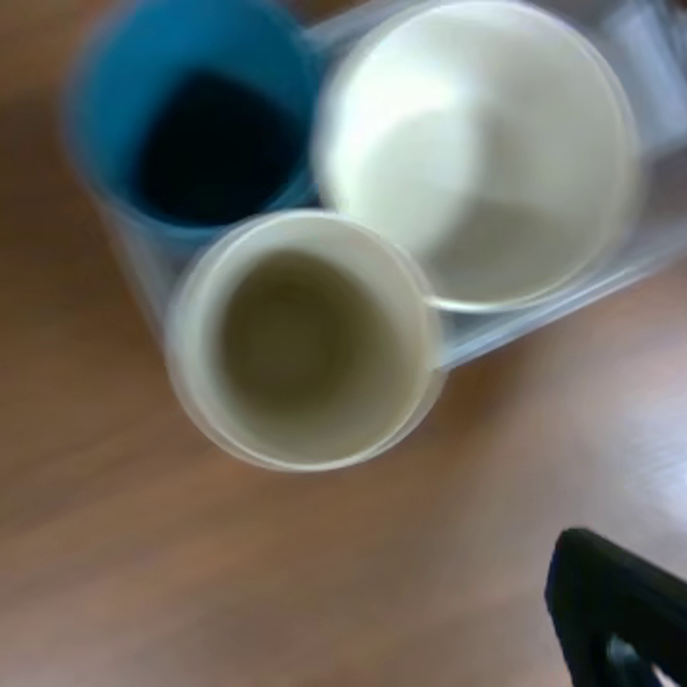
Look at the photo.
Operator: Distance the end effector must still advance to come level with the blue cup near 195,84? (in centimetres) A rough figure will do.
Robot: 23 cm along the approach axis.
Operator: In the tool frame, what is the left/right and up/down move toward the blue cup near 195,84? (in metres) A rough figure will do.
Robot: It's 0.03 m to the left and 0.05 m up in the gripper's frame.
